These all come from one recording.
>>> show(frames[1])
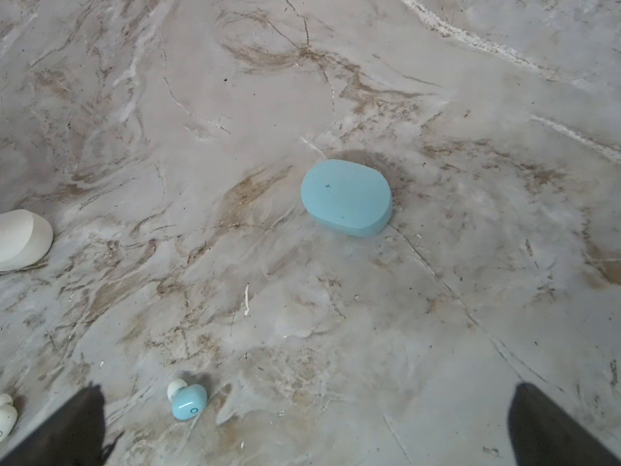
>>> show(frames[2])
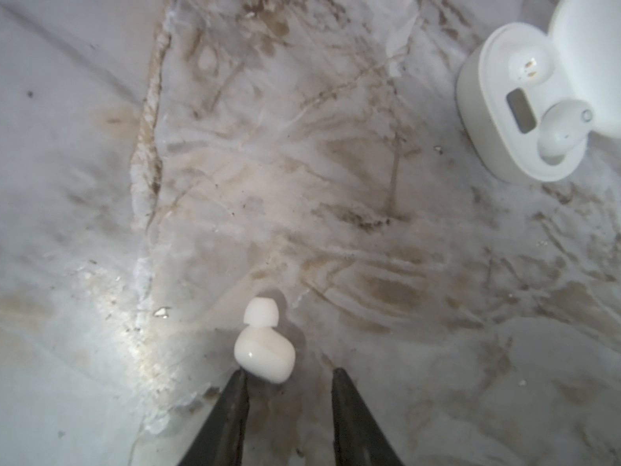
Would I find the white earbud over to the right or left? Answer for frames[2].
Right.

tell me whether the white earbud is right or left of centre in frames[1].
Left.

